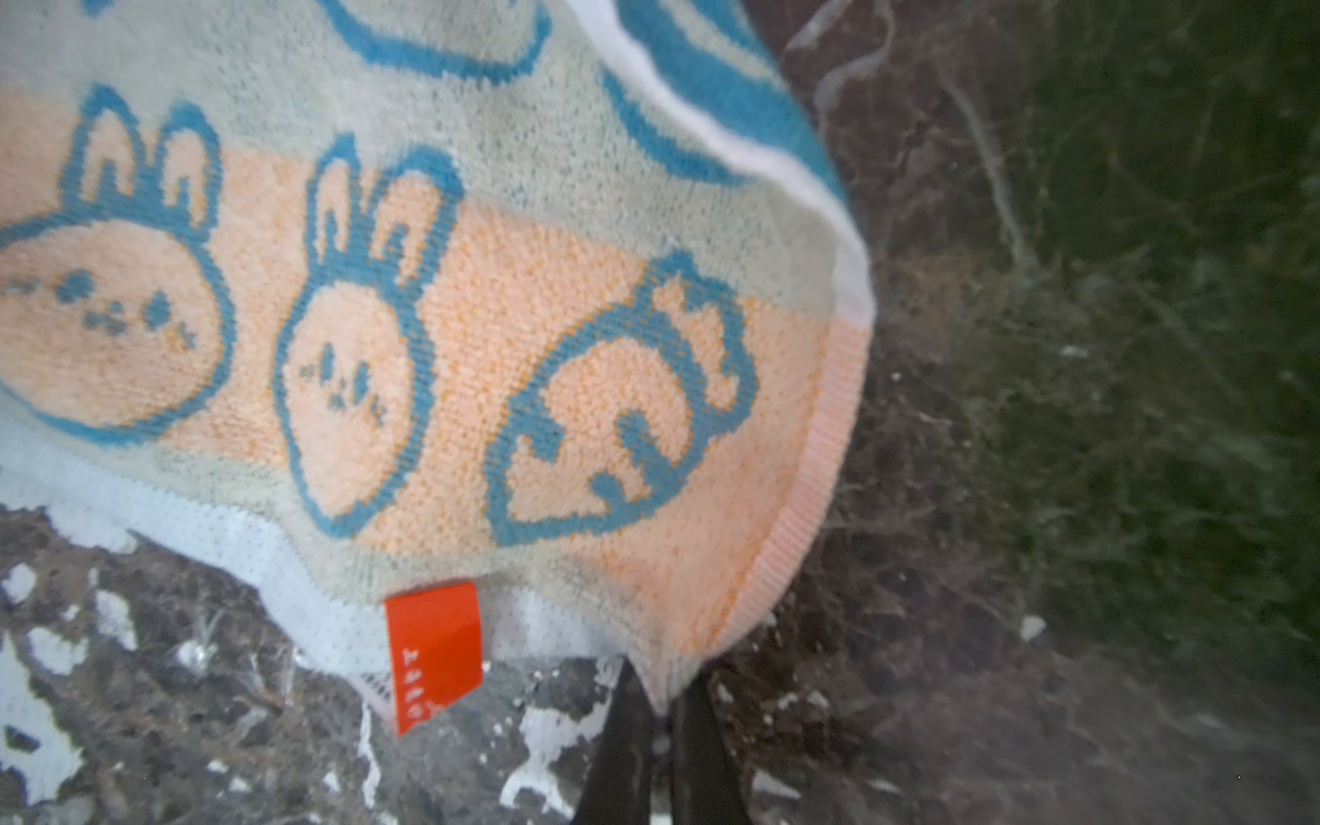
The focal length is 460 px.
As far as I can tell, the orange tag is 9 cm from the camera.
